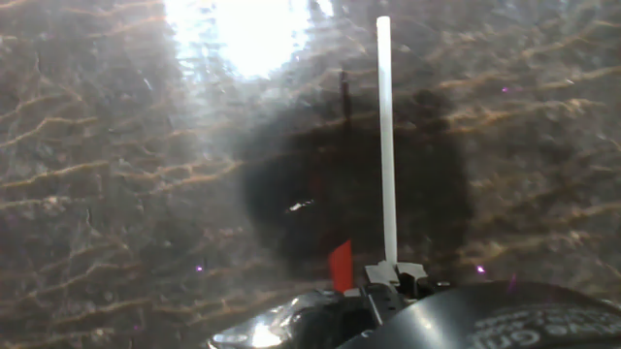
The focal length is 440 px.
Tell me: the spot at (432,193) or the spot at (56,31), which is nearer the camera?
=> the spot at (56,31)
Looking at this photo, what's the depth of the spot at (58,194)?
=> 41.3 centimetres
Work out how far the spot at (55,168) is from the camera's viewpoint.
=> 40.6 centimetres
What is the depth value of the spot at (545,259)?
=> 48.5 centimetres
Estimate the distance between the camera and the spot at (426,126).
=> 43.1 centimetres
